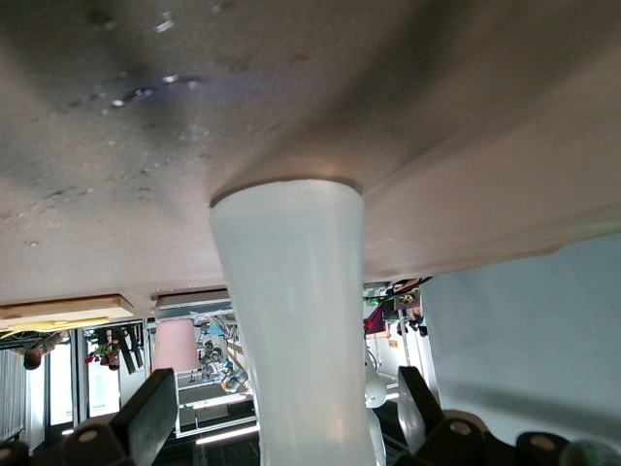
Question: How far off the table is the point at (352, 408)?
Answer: It's 9.1 centimeters up.

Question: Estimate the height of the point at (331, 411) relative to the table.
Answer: It's 9.0 centimeters up.

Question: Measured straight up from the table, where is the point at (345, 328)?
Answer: It's 5.9 centimeters up.

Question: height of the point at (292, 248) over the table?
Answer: It's 2.6 centimeters up.

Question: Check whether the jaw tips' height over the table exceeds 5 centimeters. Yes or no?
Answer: Yes.

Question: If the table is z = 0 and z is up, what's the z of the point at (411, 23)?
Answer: Its height is 0.0 centimeters.

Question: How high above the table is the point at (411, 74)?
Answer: It's 0.0 centimeters up.

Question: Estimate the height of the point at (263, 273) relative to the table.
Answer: It's 3.3 centimeters up.

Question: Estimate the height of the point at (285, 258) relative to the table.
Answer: Its height is 2.9 centimeters.

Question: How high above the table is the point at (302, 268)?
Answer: It's 3.4 centimeters up.

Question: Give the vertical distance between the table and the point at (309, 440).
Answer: It's 9.8 centimeters up.

